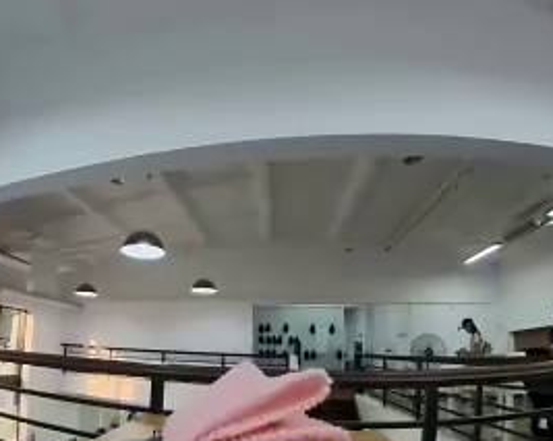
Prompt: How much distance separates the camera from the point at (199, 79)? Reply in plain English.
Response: The camera sees the point at (199, 79) at a depth of 72.2 in.

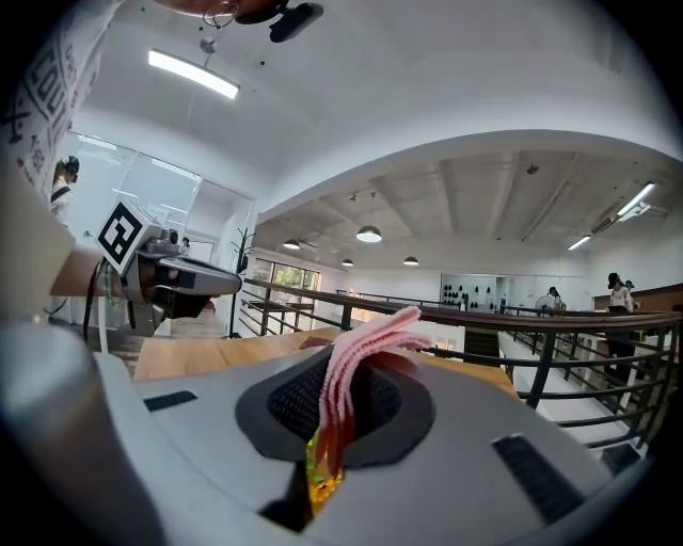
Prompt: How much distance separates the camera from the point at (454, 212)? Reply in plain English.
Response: The camera sees the point at (454, 212) at a depth of 149.7 in.

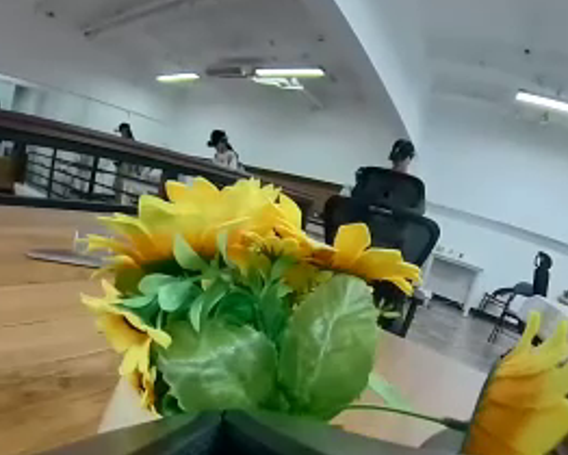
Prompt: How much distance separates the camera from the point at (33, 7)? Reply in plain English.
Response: The camera sees the point at (33, 7) at a depth of 151.1 in.

